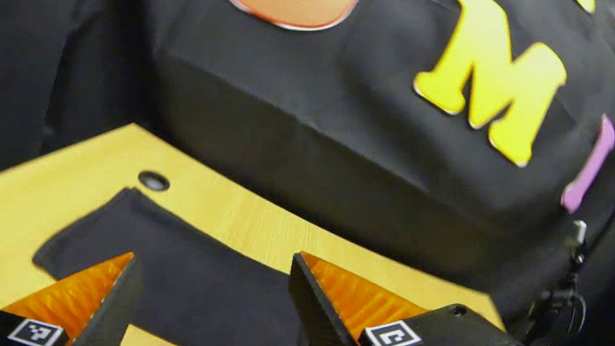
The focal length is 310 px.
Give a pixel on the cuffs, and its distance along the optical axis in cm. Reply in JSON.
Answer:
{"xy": [93, 232], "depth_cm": 26.0}

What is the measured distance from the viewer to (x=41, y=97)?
44.1 centimetres

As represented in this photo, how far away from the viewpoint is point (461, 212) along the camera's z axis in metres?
0.56

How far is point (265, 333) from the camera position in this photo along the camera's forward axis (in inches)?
11.27

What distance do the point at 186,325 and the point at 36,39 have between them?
61.2cm

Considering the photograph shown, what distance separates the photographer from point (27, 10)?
298mm

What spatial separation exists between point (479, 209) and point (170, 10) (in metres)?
0.74

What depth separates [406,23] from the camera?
44.7 centimetres

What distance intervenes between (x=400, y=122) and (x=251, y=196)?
0.30 m

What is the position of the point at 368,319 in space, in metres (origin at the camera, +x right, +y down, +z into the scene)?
(0.024, 0.056, 0.092)

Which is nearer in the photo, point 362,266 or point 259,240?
point 259,240

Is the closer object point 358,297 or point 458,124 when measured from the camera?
point 358,297

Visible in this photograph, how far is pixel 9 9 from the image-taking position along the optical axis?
261mm

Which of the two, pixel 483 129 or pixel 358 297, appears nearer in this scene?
pixel 358 297

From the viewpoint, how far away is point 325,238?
549 mm

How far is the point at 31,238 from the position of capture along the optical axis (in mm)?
199

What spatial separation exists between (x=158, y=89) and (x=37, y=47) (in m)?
0.28

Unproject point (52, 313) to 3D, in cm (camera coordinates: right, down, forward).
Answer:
(-7.8, 5.8, 6.5)
